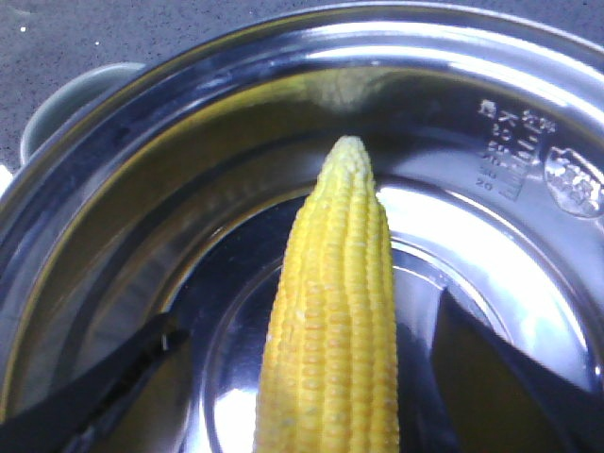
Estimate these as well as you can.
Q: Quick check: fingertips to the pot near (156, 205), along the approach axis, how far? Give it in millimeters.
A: Something like 85 millimeters.
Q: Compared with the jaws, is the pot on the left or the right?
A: Looks like left.
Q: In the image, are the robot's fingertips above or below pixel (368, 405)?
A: The robot's fingertips appear above pixel (368, 405) in the image.
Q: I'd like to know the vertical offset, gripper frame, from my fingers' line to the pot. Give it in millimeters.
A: 7 millimeters up in the wrist view.
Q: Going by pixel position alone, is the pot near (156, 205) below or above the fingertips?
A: In the picture, the pot near (156, 205) is above the fingertips.
